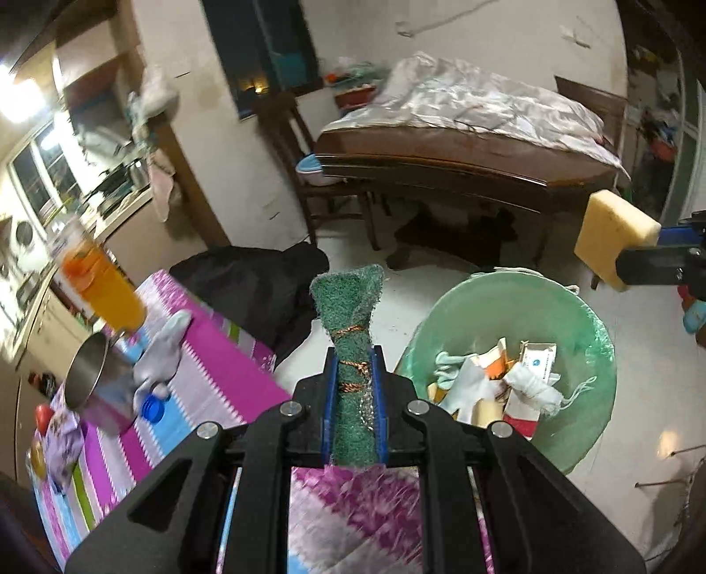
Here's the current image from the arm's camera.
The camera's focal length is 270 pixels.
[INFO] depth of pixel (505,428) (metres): 0.065
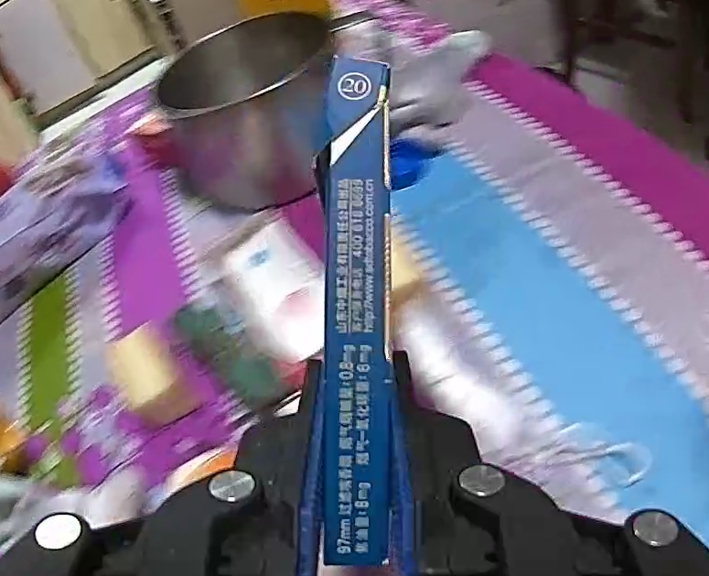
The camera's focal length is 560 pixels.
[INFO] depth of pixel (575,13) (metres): 1.419
